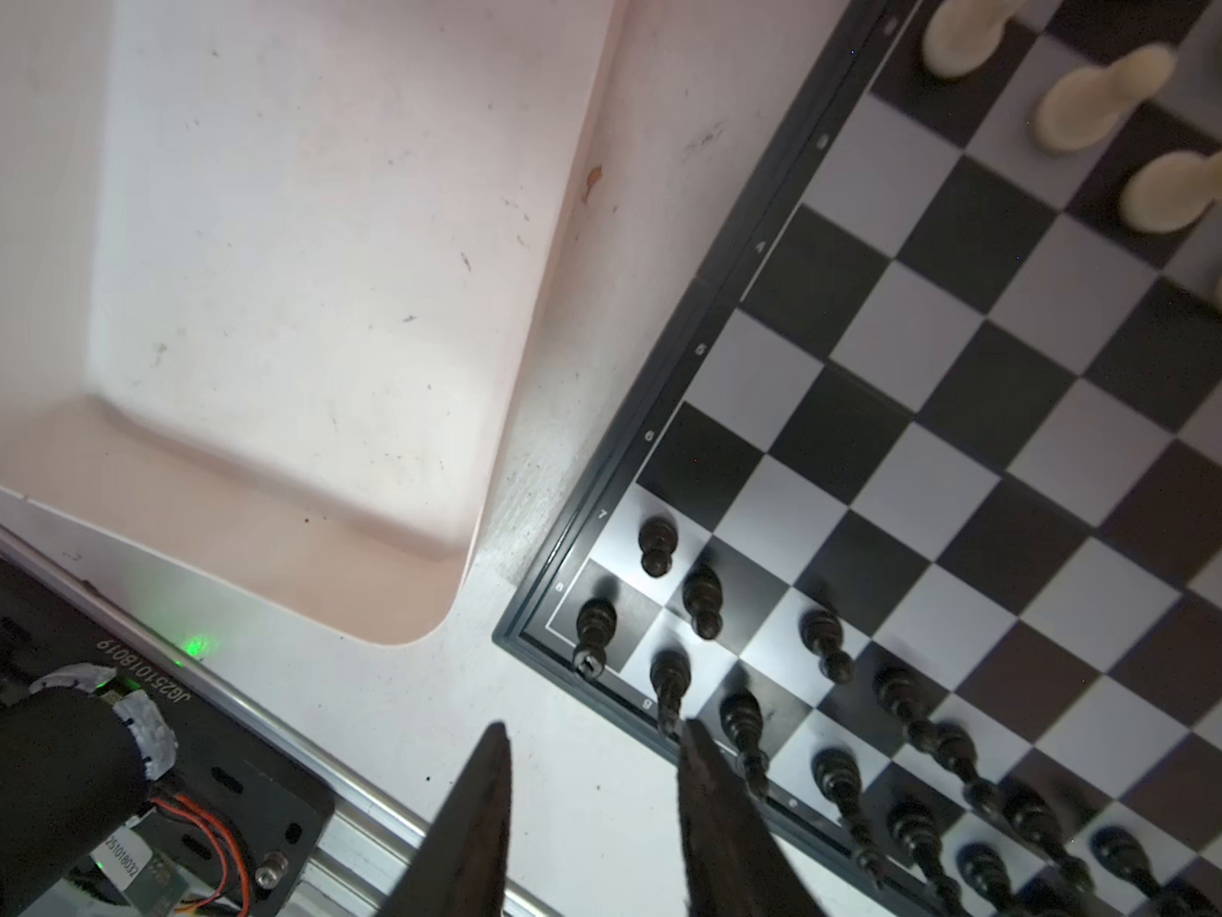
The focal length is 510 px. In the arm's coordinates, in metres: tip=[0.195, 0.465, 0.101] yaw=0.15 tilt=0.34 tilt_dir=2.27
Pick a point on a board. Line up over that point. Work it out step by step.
Board: at (953, 425)
Spot straight below the gripper: (625, 588)
Gap right in the image ≈ 0.088 m
Gap up in the image ≈ 0.049 m
Image right, in the arm's axes = (cos(yaw), sin(yaw)) = (cos(0.15), sin(0.15)) = (0.989, 0.149)
Image up, in the arm's axes = (-sin(yaw), cos(yaw)) = (-0.149, 0.989)
Move = gap right · image right + gap up · image up = 0.088 · (0.989, 0.149) + 0.049 · (-0.149, 0.989) = (0.080, 0.062) m
Target = tip + move = (0.195, 0.465) + (0.080, 0.062) = (0.275, 0.527) m
Length of the move = √(0.080² + 0.062²) = 0.101 m
Lined up before moving (within 0.02 m)? 0.101 ≥ 0.02, so no
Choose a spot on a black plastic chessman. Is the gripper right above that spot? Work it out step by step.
Black plastic chessman: at (836, 769)
Spot straight below the gripper: (625, 588)
Gap right in the image ≈ 0.066 m
Gap up in the image ≈ -0.048 m
Image right, in the arm's axes = (cos(yaw), sin(yaw)) = (cos(0.15), sin(0.15)) = (0.989, 0.149)
Image up, in the arm's axes = (-sin(yaw), cos(yaw)) = (-0.149, 0.989)
Move = gap right · image right + gap up · image up = 0.066 · (0.989, 0.149) + (-0.048) · (-0.149, 0.989) = (0.072, -0.038) m
Target = tip + move = (0.195, 0.465) + (0.072, -0.038) = (0.267, 0.427) m
Length of the move = √(0.072² + (-0.038)²) = 0.081 m
Lined up (within 0.02 m)? 0.081 ≥ 0.02, so no
